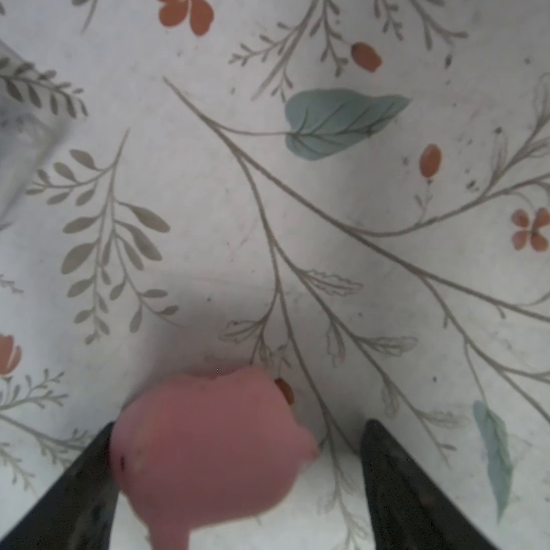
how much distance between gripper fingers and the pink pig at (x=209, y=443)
Looks like 2.5 centimeters.
